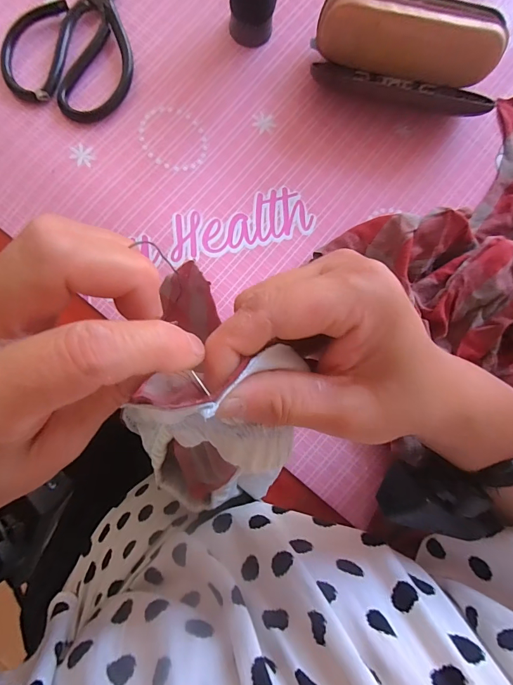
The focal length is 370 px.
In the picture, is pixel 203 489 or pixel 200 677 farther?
pixel 203 489

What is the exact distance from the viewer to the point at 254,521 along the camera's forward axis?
285mm

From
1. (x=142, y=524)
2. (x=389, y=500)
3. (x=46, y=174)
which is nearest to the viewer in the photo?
(x=389, y=500)

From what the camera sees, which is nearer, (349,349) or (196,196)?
(349,349)

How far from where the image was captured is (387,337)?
0.140 m

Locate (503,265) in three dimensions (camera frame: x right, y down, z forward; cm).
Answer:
(18.8, -6.0, 29.0)

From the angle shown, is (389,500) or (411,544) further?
(411,544)

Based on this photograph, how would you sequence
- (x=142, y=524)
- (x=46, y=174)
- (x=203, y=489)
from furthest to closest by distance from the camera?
(x=142, y=524) → (x=46, y=174) → (x=203, y=489)

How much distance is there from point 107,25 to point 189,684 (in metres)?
0.478

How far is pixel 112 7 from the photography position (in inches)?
12.39

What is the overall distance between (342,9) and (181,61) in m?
0.143

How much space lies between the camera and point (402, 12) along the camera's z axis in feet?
0.943

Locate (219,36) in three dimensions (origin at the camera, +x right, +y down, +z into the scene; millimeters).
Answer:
(-34, -281, 330)

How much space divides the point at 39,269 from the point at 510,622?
0.286 metres

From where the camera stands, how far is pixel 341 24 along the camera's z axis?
0.300 m

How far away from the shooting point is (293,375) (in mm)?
149

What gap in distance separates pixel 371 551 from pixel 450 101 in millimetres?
382

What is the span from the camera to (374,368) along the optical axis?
14.5cm

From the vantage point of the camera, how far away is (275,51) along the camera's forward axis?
33.3 cm

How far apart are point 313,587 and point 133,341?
7.40 inches

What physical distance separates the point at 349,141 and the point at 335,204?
6.2 cm

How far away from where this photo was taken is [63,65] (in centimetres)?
31.2

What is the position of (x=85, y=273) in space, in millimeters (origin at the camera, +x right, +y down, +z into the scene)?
(-51, -21, 109)
